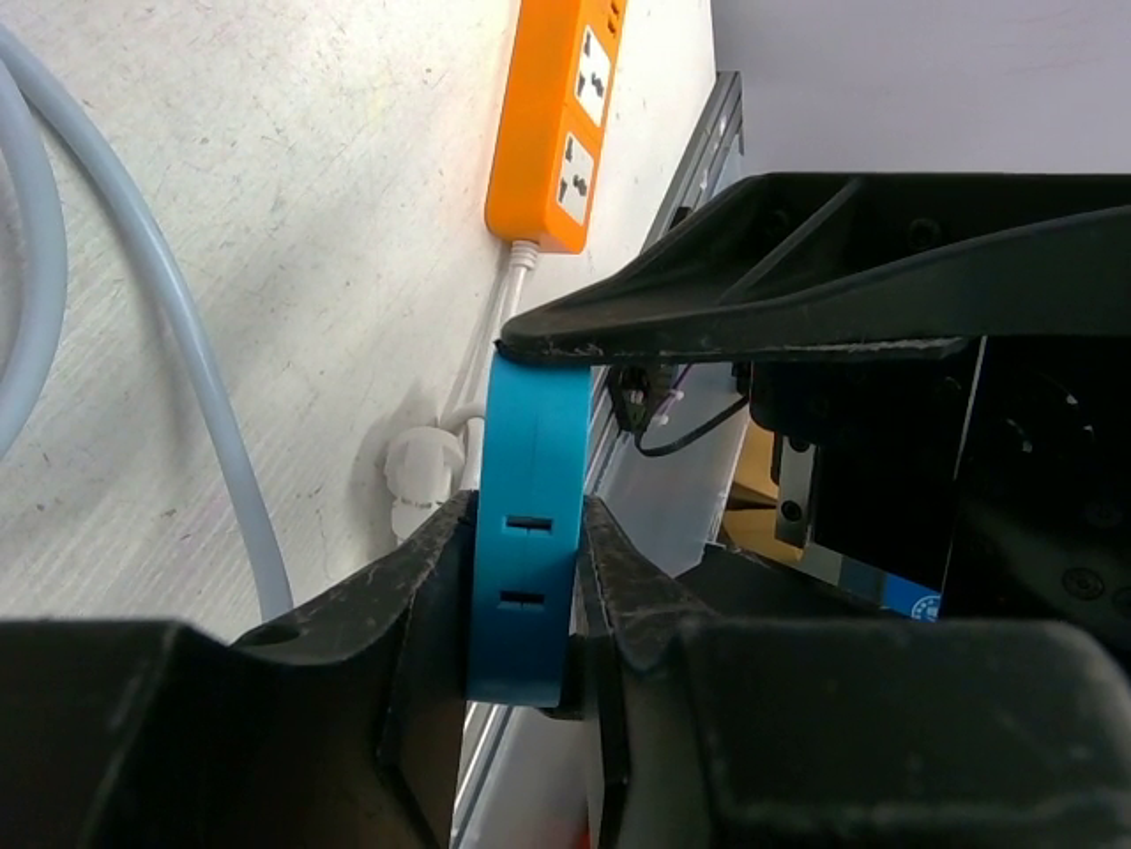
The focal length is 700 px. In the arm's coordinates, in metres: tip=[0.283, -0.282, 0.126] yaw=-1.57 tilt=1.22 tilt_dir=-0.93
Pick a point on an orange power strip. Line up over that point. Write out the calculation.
Orange power strip: at (562, 124)
Where the gripper would land: (180, 445)
Gap right in the image: about 0.181 m
Gap up in the image: about 0.102 m
Image right, in the arm's axes = (cos(yaw), sin(yaw)) = (cos(-1.57), sin(-1.57)) = (0.001, -1.000)
Image up, in the arm's axes = (-sin(yaw), cos(yaw)) = (1.000, 0.001)
Move = gap right * image right + gap up * image up = 0.181 * (0.001, -1.000) + 0.102 * (1.000, 0.001) = (0.102, -0.181) m
New position = tip + move = (0.283, -0.282) + (0.102, -0.181) = (0.385, -0.463) m
Length of the move = sqrt(0.102^2 + (-0.181)^2) = 0.208 m
Lined up before the move (within 0.02 m)? 0.208 >= 0.02, so no
